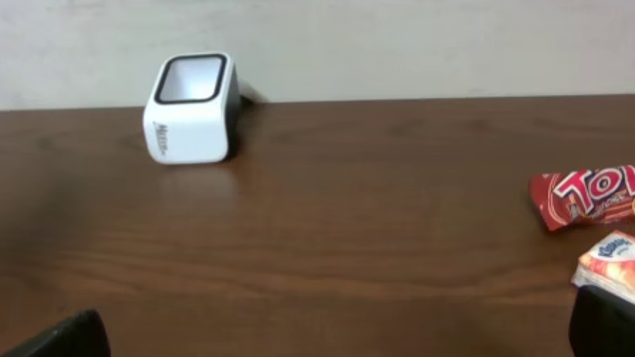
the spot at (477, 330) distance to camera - 11.4 in
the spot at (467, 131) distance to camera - 20.5 in
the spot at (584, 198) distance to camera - 13.5 in
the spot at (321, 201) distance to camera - 16.8 in
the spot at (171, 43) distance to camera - 23.0 in
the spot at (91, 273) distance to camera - 14.3 in
